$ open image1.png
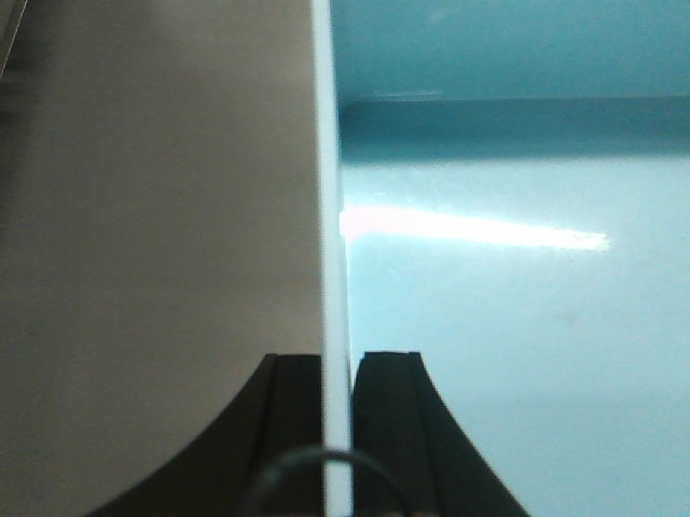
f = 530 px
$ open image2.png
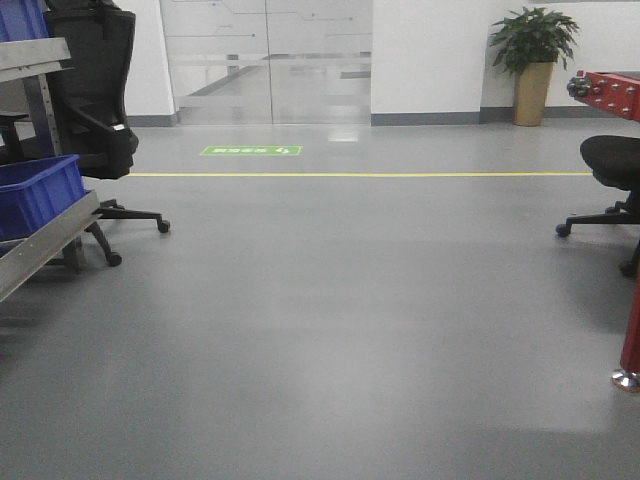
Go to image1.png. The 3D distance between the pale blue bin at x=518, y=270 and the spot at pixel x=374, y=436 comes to 13.4 centimeters.
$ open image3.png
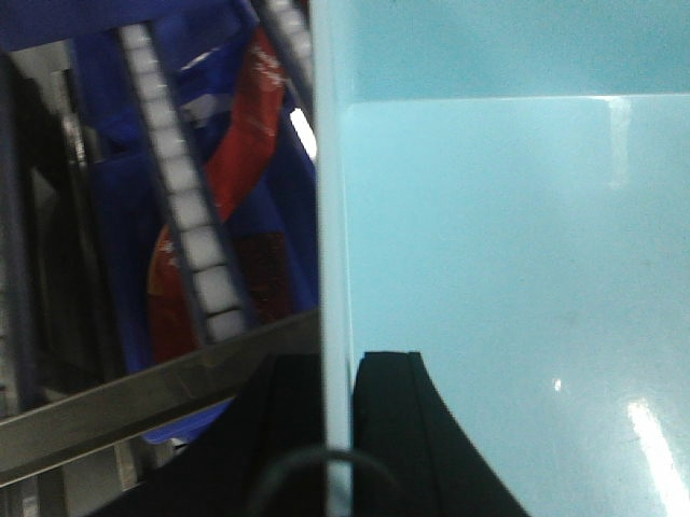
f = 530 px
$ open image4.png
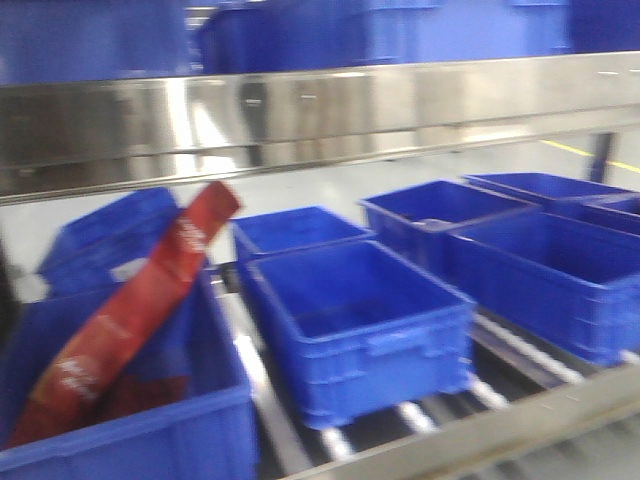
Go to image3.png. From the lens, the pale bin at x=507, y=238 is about 20.9 centimeters away.
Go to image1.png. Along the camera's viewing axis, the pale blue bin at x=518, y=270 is 19.8 centimeters out.
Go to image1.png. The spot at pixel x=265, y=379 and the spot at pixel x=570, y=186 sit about 15.9 centimeters from each other.
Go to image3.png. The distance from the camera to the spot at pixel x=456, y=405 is 18.8 centimeters.
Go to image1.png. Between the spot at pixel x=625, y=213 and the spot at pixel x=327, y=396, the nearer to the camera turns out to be the spot at pixel x=327, y=396.
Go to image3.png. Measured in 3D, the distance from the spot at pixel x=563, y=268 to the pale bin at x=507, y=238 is 2.3 centimeters.
